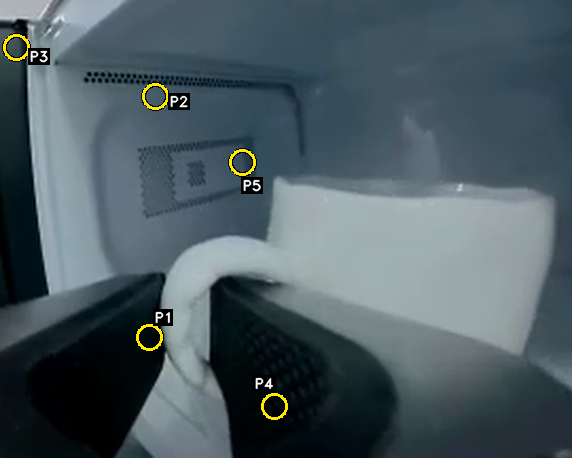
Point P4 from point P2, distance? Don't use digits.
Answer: Eight inches.
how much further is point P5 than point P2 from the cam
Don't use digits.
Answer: Four inches.
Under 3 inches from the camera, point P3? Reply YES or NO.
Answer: NO.
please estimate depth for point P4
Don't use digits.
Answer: Three inches.
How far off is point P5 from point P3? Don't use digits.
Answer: Nine inches.
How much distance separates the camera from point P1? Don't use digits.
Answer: Three inches.
